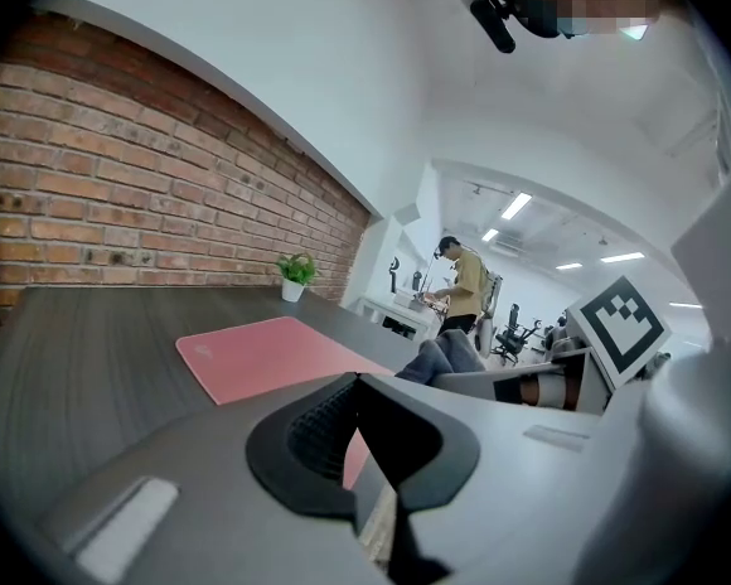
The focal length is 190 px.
How far does the surface at [354, 169] sit from the small potted plant at pixel [294, 272]?
=> 68.0cm
How far away does the surface at [354, 169] sit from the point where this was shot?
=> 95.2cm
What's the camera depth reading for the small potted plant at pixel [294, 272]?
=> 79.1cm
How much more distant than the surface at [233, 330] is the surface at [461, 298]?
=> 113.3cm
Depth estimate for the surface at [318, 257], please.
=> 120.0cm
